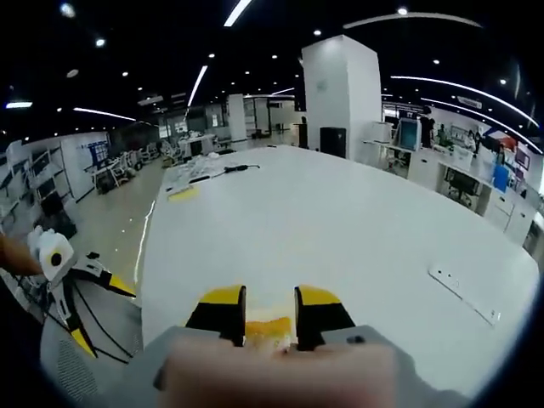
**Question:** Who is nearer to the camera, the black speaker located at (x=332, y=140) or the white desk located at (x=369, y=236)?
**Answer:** white desk

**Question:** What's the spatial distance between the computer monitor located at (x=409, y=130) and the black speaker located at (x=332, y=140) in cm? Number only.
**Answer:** 117.0

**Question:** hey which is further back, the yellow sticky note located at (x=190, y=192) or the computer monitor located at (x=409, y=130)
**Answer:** computer monitor

